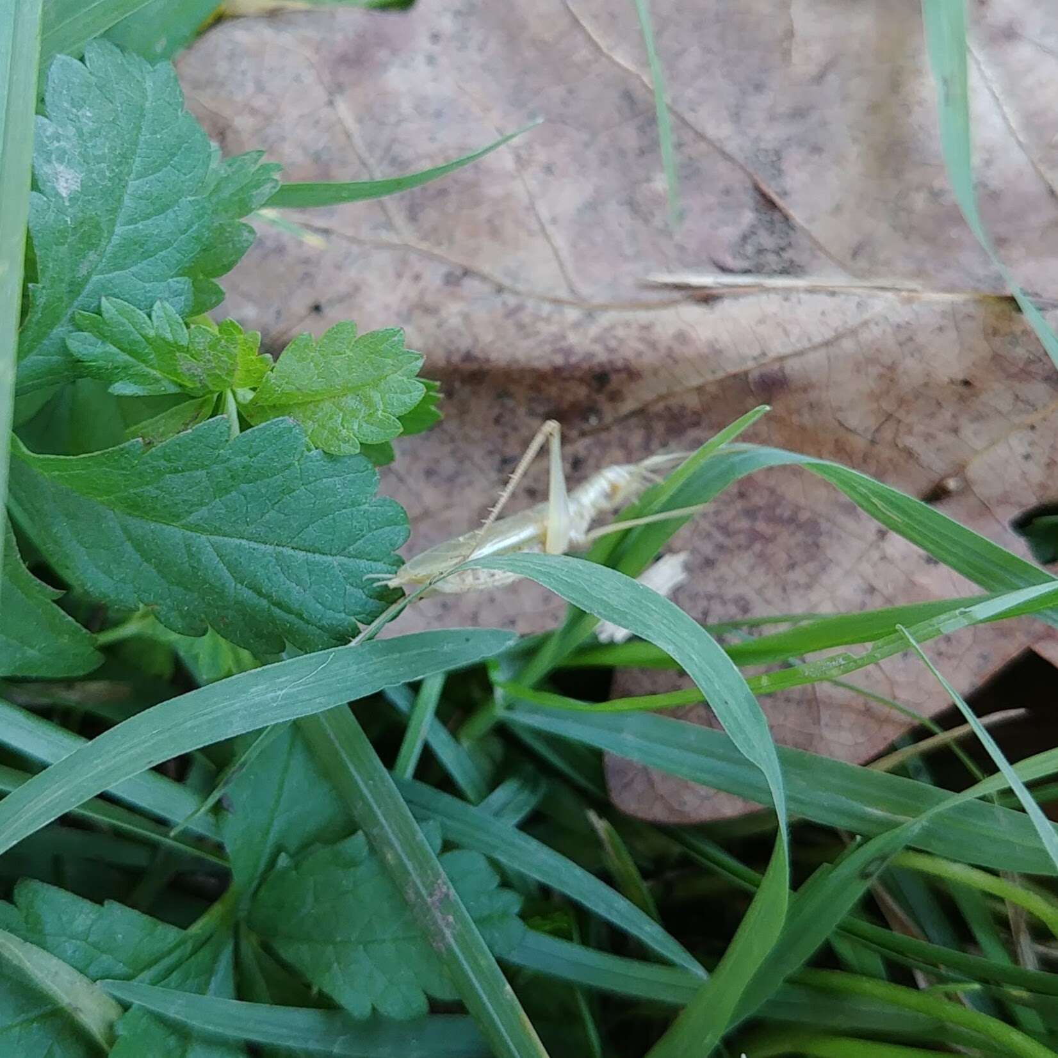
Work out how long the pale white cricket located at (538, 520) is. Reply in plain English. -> Around 21 mm long.
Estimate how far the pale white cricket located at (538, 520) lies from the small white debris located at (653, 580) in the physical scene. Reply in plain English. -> Somewhere around 8 mm.
